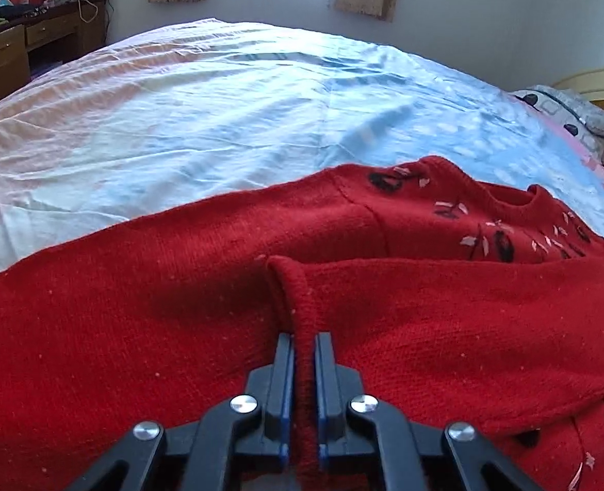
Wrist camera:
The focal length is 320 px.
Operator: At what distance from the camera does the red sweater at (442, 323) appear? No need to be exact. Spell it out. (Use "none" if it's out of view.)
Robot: Thirteen centimetres.
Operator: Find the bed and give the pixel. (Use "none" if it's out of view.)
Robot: (210, 117)
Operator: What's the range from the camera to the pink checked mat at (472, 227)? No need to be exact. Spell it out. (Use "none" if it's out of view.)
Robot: none
